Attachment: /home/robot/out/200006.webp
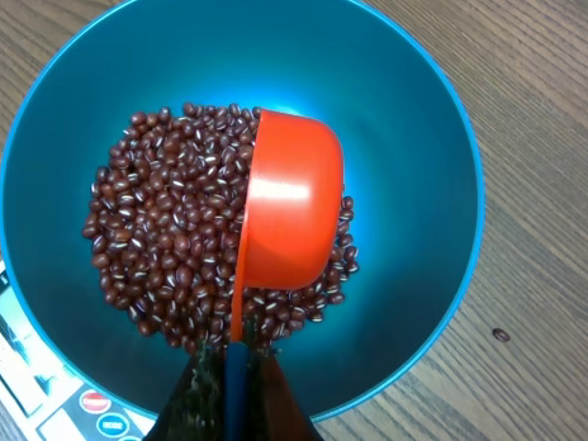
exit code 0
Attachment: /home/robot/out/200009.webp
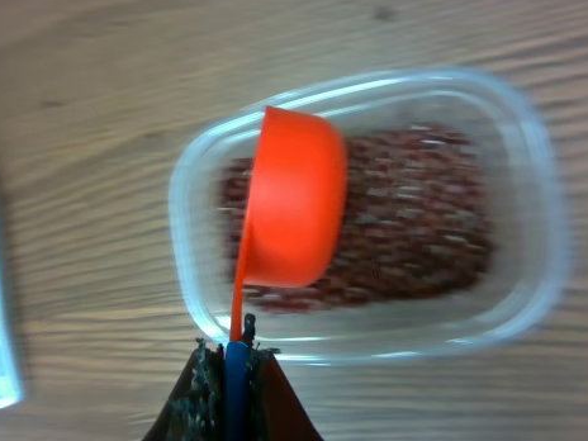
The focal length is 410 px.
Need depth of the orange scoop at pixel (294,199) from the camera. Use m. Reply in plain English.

The orange scoop at pixel (294,199) has a depth from the camera of 0.120 m.

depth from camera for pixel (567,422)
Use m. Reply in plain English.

From where the picture was taken, pixel (567,422) is about 0.233 m away.

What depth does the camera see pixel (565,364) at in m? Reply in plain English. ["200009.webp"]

Relative to the camera, pixel (565,364) sits at a depth of 0.233 m.

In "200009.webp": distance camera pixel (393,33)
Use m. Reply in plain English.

The distance from the camera to pixel (393,33) is 0.247 m.

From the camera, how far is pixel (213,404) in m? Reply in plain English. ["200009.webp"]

Looking through the camera, pixel (213,404) is about 0.065 m away.

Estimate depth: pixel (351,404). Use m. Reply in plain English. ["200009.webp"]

Pixel (351,404) lies at roughly 0.252 m from the camera.

